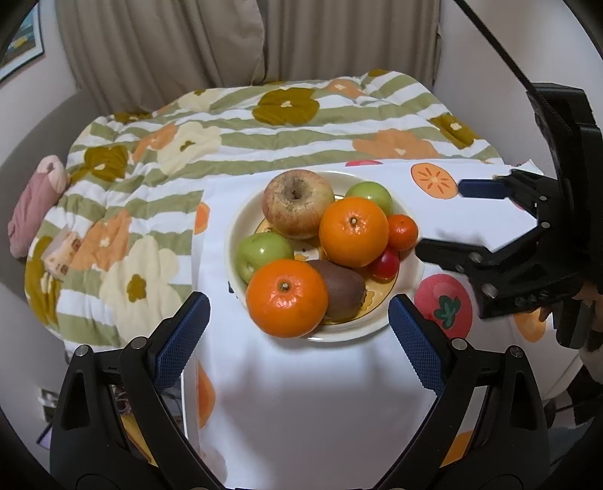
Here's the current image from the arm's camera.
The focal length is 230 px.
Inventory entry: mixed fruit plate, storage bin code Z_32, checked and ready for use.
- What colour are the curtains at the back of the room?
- Greyish brown
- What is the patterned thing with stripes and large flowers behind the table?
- A bedspread on a bed
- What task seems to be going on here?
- Grippers are being used to pick up or arrange fruit on a plate.
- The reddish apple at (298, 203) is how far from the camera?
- 20.7 cm
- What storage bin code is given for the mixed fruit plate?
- The storage bin code is Z_32.
